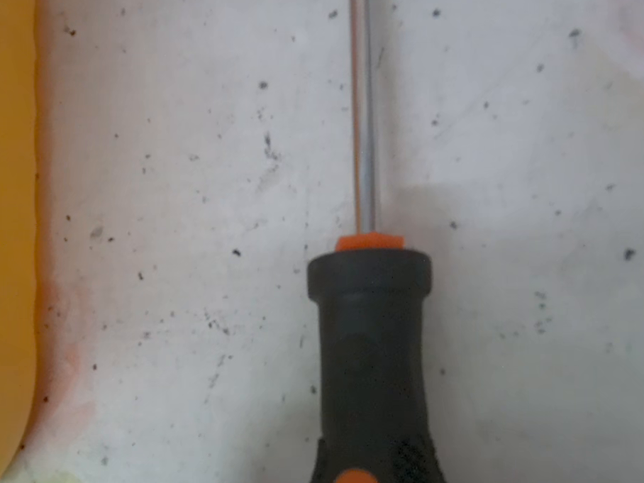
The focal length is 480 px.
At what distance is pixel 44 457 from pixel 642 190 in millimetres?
158

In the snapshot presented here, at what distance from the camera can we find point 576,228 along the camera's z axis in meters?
0.097

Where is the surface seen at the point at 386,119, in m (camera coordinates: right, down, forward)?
(0.015, -0.026, 0.112)

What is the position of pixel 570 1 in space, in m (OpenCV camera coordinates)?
(0.053, -0.047, 0.103)

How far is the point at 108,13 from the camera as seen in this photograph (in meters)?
0.140

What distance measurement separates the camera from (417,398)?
0.085 meters

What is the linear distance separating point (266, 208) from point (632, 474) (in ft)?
0.309

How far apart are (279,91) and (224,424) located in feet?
0.253

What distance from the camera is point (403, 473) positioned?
0.078m

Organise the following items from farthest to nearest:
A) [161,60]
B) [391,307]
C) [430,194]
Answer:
[161,60], [430,194], [391,307]

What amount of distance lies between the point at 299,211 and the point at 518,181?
0.162ft

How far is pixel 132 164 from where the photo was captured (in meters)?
0.131

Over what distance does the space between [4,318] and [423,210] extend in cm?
10.4

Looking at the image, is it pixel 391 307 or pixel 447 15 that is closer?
pixel 391 307

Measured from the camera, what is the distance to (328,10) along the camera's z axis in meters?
0.120

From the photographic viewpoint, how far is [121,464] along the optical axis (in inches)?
4.75

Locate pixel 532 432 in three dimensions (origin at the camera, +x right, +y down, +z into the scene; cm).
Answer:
(4.3, 3.7, 9.4)

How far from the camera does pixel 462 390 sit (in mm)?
99

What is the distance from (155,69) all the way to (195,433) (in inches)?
3.52

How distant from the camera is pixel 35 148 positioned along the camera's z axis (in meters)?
0.142

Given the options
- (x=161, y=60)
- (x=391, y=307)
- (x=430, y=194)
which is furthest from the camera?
(x=161, y=60)

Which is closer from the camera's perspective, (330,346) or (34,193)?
(330,346)
